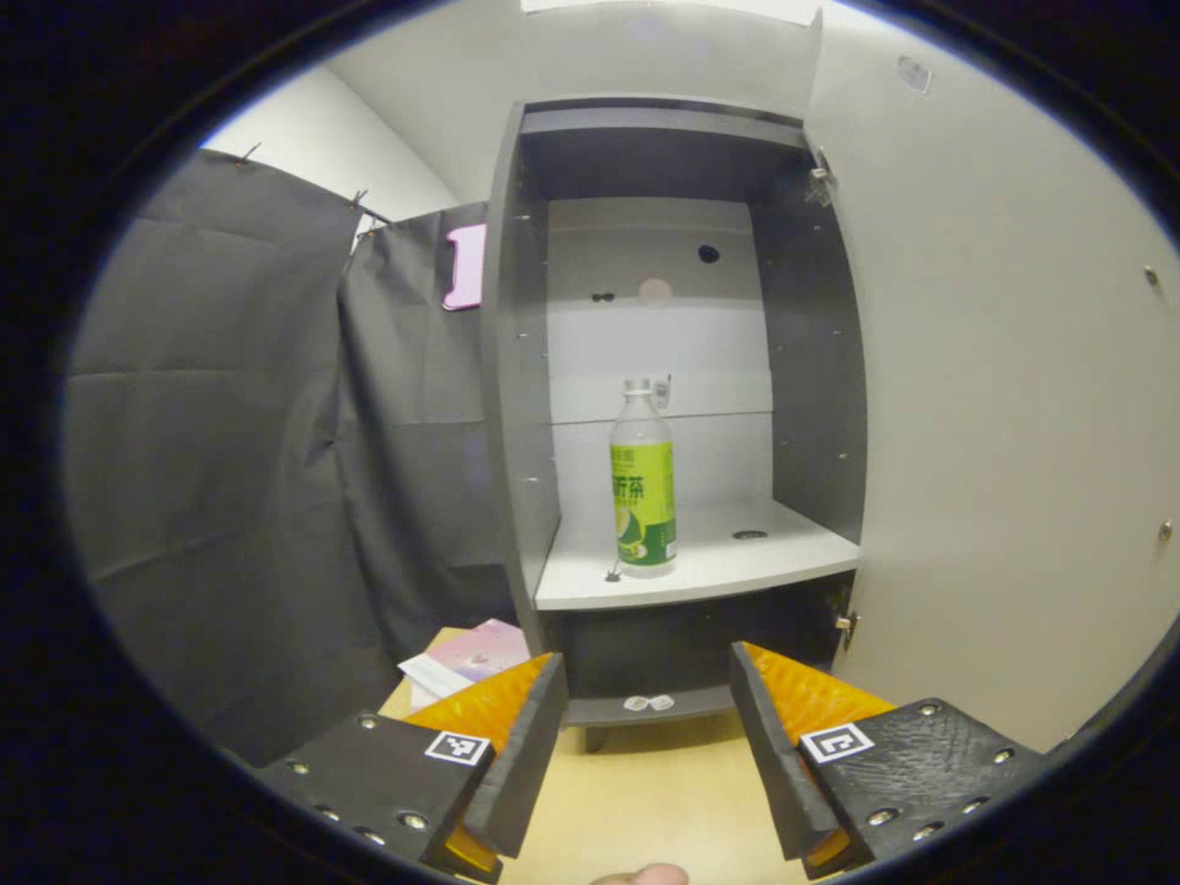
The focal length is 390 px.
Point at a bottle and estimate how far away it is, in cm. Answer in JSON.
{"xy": [641, 438], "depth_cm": 38.1}
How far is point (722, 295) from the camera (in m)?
0.628
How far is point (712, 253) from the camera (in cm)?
61.6
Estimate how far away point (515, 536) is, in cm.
32.4
